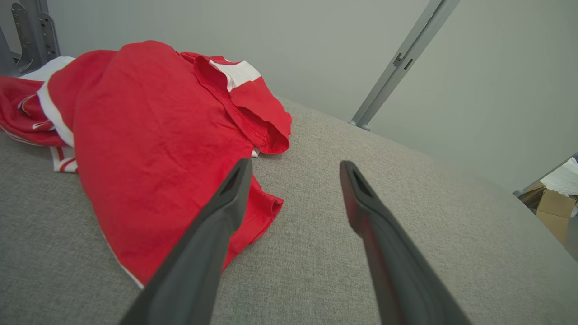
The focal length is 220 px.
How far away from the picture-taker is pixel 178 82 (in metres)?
0.207

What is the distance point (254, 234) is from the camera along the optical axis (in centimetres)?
17.5

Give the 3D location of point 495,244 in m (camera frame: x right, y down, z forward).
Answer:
(0.309, 0.132, 0.310)

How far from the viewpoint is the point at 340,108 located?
0.717 metres

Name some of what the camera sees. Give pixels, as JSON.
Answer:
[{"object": "cardboard box", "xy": [553, 210]}]

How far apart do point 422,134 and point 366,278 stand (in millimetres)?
720

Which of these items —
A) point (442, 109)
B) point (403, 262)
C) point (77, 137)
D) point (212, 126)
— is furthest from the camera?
point (442, 109)

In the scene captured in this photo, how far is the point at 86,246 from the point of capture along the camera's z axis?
0.143m

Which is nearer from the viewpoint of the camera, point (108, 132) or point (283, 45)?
point (108, 132)

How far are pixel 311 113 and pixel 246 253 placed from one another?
29.7 centimetres

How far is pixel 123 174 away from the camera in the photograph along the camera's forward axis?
0.151 meters

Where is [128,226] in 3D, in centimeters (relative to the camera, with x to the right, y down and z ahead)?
(-10.3, 4.6, 14.1)

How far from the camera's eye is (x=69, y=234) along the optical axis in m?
0.143

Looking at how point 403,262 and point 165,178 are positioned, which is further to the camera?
point 165,178

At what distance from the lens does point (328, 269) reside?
195 mm

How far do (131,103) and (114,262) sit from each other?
0.391ft

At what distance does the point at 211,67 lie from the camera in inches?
9.37

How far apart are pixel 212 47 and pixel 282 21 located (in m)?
0.184
